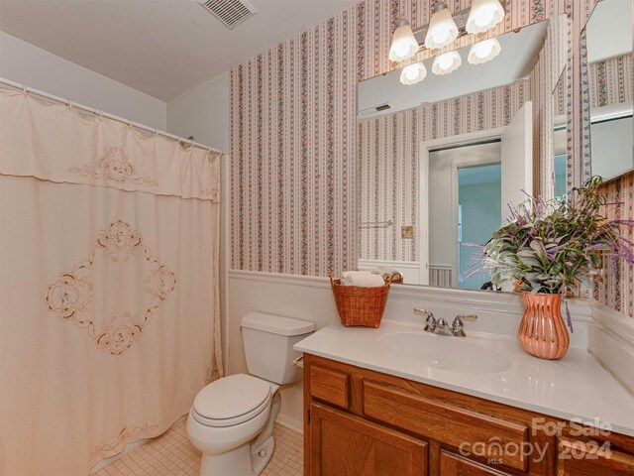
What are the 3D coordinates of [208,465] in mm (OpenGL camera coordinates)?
(-511, -1071, -1341)

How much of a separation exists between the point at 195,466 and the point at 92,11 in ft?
8.23

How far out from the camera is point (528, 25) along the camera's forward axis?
3.78 feet

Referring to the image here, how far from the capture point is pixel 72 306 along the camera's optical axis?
139 cm

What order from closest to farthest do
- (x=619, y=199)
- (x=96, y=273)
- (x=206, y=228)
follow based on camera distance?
1. (x=619, y=199)
2. (x=96, y=273)
3. (x=206, y=228)

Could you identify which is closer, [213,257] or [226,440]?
[226,440]

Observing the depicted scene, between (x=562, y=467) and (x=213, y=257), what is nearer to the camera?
(x=562, y=467)

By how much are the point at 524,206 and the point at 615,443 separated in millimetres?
778

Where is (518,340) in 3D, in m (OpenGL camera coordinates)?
(0.78, -0.40, -1.10)

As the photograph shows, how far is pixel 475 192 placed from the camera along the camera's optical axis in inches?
49.9

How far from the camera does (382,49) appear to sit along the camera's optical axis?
1.47 metres

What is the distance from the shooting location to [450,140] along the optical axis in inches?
52.2

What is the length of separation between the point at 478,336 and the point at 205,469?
1.39 m

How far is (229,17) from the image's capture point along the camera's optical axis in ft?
5.16

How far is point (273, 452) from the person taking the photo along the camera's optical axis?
162 cm

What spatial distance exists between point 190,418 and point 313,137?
1584 millimetres

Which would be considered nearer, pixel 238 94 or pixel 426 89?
pixel 426 89

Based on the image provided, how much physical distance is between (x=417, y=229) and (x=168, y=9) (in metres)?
1.75

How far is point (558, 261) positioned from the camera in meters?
0.94

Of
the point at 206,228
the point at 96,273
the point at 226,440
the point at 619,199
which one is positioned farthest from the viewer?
the point at 206,228

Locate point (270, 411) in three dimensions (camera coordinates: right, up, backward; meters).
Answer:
(-0.26, -0.97, -1.59)

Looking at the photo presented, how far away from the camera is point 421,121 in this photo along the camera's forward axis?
4.57 ft

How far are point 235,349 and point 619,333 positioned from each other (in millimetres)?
2000
